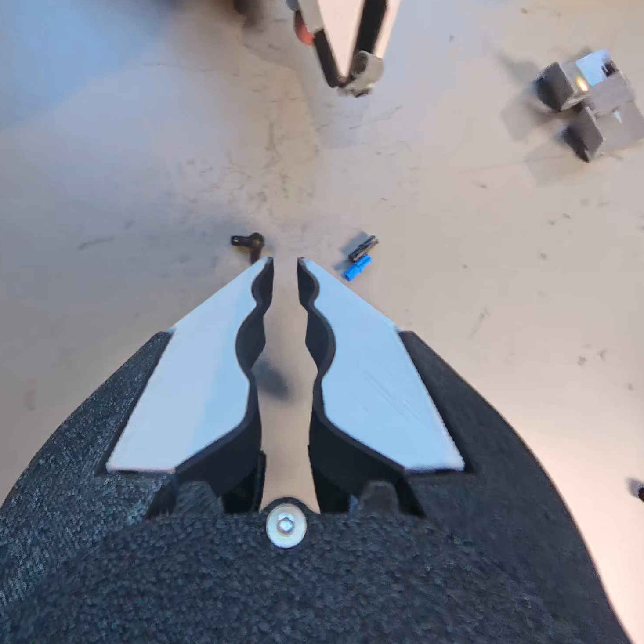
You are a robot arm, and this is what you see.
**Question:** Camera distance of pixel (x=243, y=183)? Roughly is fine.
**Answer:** Roughly 0.16 m from the viewpoint.

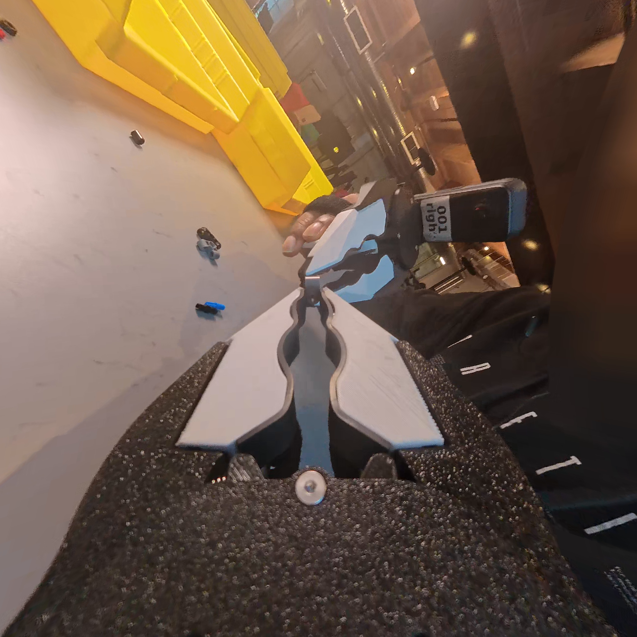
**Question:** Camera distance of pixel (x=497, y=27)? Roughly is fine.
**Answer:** Roughly 2.74 m from the viewpoint.

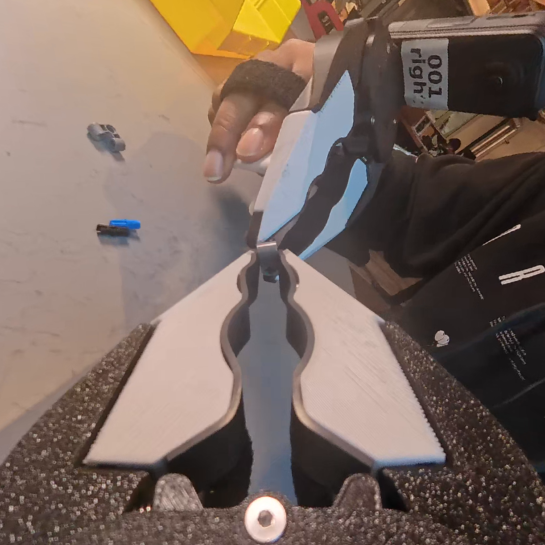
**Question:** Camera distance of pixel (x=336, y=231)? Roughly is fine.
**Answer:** Roughly 0.19 m from the viewpoint.

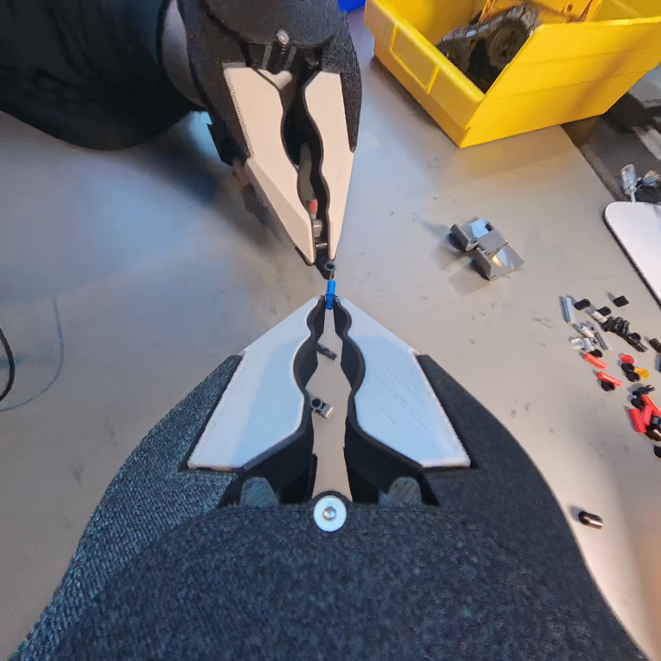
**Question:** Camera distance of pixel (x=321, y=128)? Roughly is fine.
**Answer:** Roughly 0.16 m from the viewpoint.

